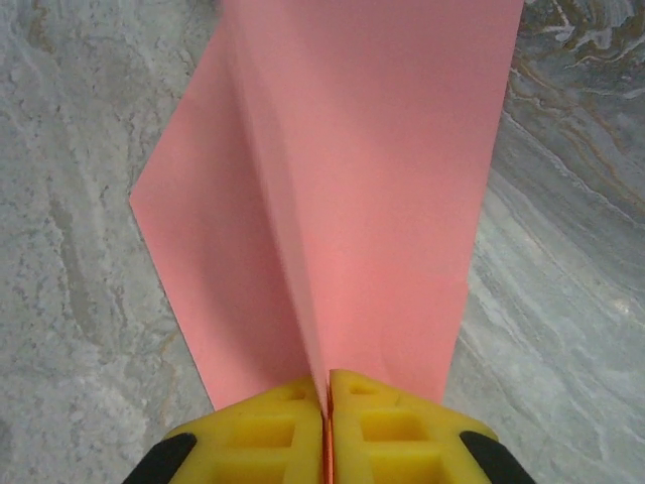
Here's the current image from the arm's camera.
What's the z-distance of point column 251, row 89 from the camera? The camera is 5 in from point column 251, row 89.
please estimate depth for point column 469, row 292 Depth: 4 in.
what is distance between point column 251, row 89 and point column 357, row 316 That's roughly 3 in.
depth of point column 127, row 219 Its depth is about 5 in.
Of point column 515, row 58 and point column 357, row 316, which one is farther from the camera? Point column 515, row 58 is further.
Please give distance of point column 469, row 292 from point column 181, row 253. I get 3 in.
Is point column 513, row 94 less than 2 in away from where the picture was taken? nope
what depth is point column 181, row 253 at Point column 181, row 253 sits about 4 in away.
